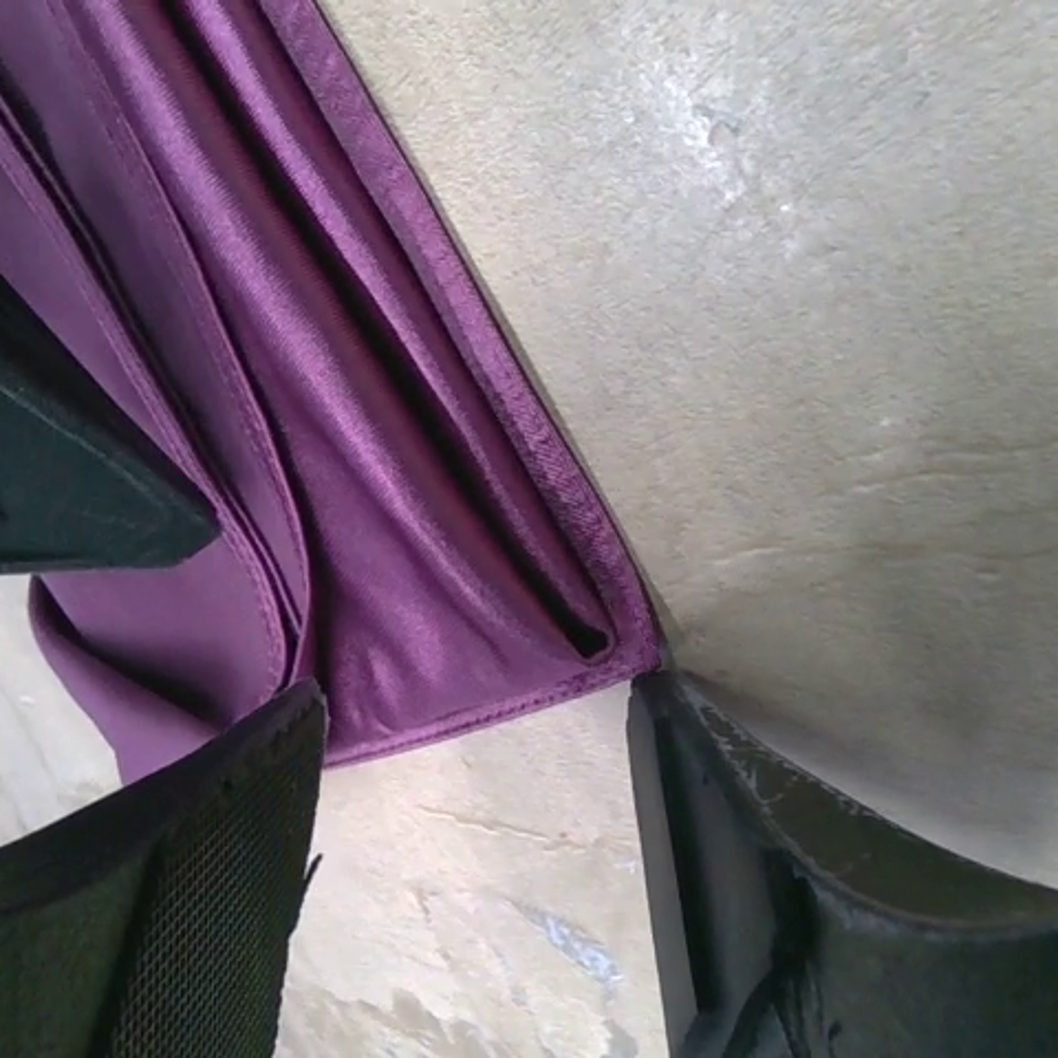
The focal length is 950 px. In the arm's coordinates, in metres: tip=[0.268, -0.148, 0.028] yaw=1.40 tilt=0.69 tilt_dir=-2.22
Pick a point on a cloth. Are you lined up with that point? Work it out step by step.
Cloth: at (148, 144)
Spot straight below the gripper: (532, 665)
Offset right in the image ~ -0.074 m
Offset up in the image ~ 0.075 m
Image right, in the arm's axes = (cos(yaw), sin(yaw)) = (cos(1.40), sin(1.40)) = (0.170, 0.985)
Image up, in the arm's axes = (-sin(yaw), cos(yaw)) = (-0.985, 0.170)
Move = offset right * image right + offset up * image up = -0.074 * (0.170, 0.985) + 0.075 * (-0.985, 0.170) = (-0.086, -0.060) m
New position = tip + move = (0.268, -0.148) + (-0.086, -0.060) = (0.182, -0.208) m
Length of the move = sqrt((-0.086)**2 + (-0.060)**2) = 0.105 m
Lined up (within 0.02 m)? 0.105 >= 0.02, so no
